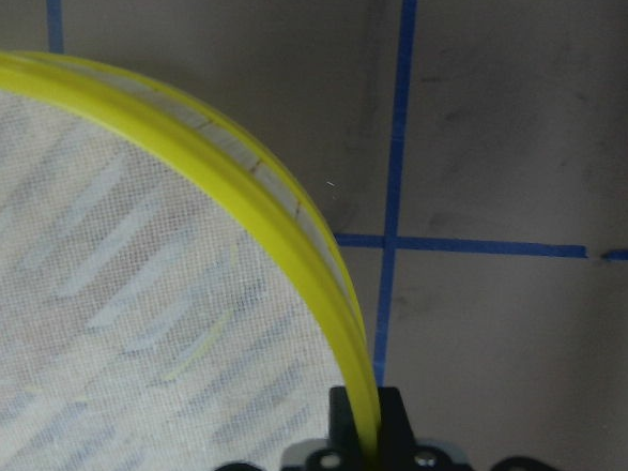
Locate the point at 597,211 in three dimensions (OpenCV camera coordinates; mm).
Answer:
(213, -18, 364)

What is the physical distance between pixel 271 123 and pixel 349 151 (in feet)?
0.194

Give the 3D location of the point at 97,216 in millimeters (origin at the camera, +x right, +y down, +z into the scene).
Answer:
(-64, -6, 149)

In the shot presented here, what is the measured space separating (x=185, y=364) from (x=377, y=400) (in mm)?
68

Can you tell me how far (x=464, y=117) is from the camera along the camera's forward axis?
0.348 meters

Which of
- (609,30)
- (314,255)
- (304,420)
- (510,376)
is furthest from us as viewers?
(510,376)

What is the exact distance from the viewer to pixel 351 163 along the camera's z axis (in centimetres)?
35.8

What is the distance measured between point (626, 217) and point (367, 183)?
19.8 centimetres

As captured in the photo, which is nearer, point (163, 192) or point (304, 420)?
point (163, 192)

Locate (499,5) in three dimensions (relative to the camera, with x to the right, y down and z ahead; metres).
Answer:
(0.125, -0.155, 0.328)

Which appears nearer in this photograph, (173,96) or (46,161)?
(173,96)

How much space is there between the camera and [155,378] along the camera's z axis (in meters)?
0.168

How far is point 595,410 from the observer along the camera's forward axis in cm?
40.8

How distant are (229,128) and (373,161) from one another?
239 millimetres

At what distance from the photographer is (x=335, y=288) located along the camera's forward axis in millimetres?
112

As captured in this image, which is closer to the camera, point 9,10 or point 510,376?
point 9,10

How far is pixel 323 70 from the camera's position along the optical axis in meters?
0.341

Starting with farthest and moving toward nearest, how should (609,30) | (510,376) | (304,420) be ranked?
(510,376) > (609,30) > (304,420)

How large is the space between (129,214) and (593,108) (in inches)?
13.04

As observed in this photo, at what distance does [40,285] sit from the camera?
158 millimetres

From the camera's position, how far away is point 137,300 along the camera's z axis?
0.157m

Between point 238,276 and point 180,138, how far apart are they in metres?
0.058

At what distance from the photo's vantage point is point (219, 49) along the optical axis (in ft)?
1.113
